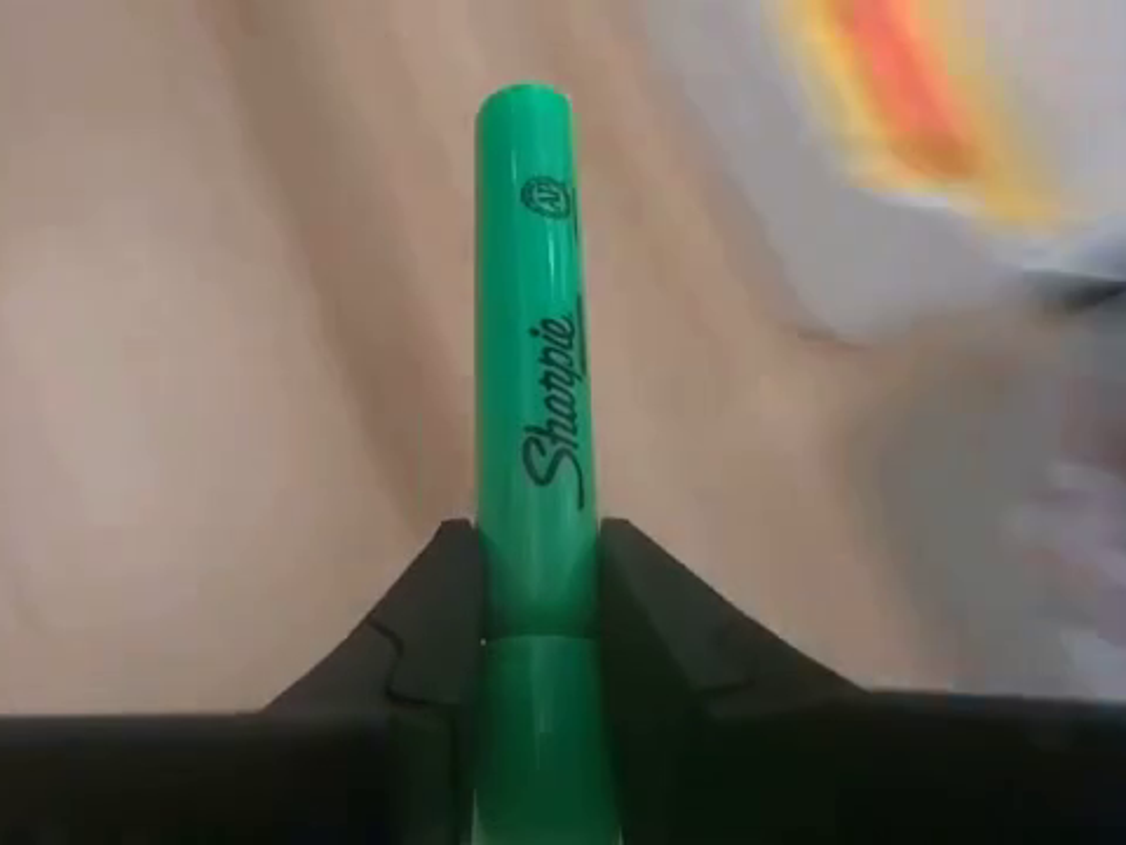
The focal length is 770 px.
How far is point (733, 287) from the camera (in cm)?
24.6
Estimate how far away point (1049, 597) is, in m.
0.246
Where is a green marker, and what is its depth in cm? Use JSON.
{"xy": [545, 801], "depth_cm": 8.0}
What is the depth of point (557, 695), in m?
0.083
